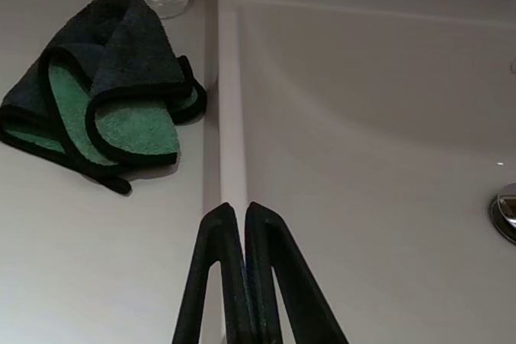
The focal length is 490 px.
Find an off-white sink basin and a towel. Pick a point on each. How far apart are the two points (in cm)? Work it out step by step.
Off-white sink basin: at (397, 122), depth ~ 47.9 cm
Towel: at (99, 101), depth ~ 33.9 cm
Difference in the image plane ~ 26.4 cm
Depth difference = 47.9 - 33.9 = 14.0 cm
Total distance = sqrt(difference in the image plane**2 + depth difference**2) = sqrt(26.4**2 + 14.0**2) = 29.9 cm
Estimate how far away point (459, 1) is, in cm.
44.3
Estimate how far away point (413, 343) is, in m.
0.355
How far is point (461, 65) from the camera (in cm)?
44.9
